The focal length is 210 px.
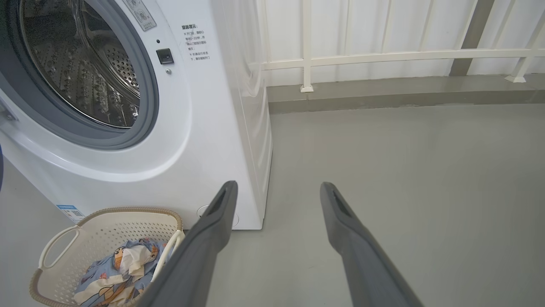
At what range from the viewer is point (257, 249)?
534mm

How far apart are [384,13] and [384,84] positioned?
0.346 metres

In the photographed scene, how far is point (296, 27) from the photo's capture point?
40.45 inches

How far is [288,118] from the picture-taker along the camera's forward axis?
3.618ft

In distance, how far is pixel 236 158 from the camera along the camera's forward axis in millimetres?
411

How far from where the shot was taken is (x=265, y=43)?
105.6 cm

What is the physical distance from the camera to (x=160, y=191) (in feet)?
1.590

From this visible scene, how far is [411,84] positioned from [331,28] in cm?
51.2

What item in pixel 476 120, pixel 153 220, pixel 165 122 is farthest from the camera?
pixel 476 120

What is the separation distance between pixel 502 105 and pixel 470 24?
41.4cm

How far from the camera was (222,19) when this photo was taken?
0.298 metres

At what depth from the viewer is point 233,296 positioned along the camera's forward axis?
1.480 feet

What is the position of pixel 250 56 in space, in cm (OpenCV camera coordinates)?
(-4.9, -21.8, 48.6)

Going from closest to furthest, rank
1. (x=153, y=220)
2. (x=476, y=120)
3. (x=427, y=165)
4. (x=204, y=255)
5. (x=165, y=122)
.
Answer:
1. (x=204, y=255)
2. (x=165, y=122)
3. (x=153, y=220)
4. (x=427, y=165)
5. (x=476, y=120)

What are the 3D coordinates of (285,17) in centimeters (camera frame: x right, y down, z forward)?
(6.1, -64.2, 100.5)

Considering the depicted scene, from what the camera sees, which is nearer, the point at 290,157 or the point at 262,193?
the point at 262,193

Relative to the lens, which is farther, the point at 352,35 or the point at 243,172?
the point at 352,35

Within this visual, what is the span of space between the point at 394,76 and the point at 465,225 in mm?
948

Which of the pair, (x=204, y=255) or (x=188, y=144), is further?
(x=188, y=144)

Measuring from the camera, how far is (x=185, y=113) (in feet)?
1.227

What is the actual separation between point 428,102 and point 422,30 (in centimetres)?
34.2

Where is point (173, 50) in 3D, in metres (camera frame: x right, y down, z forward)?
(-0.147, -0.151, 0.312)

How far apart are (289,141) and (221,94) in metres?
0.608
